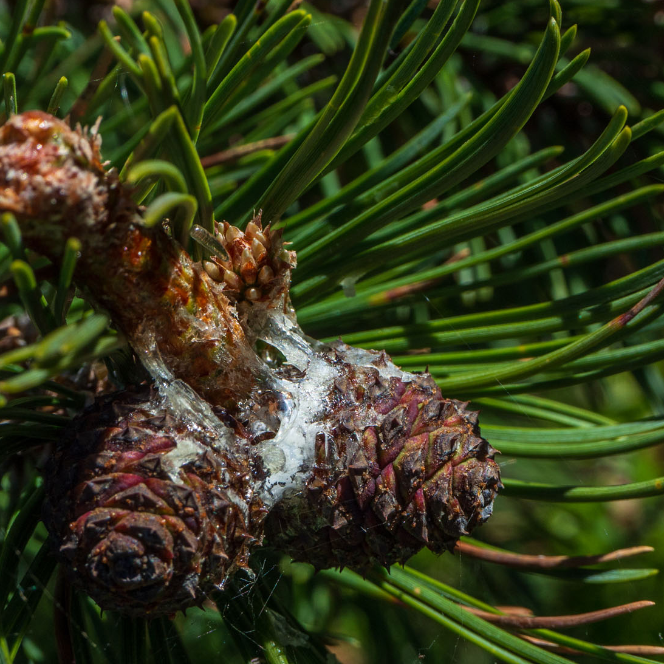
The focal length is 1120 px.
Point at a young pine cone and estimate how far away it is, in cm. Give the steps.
Pixel: (146, 508)
Endpoints: (82, 412), (206, 596)
Size in the image = √((206 − 82)² + (596 − 412)²) = 222 px
True size ≈ 2.3 cm
Distance from the camera = focal length × true size / size in the image = 1120 × 2.3 / 222 = 11.6 cm
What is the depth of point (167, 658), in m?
0.130
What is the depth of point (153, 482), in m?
0.115
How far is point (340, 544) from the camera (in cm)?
12.6
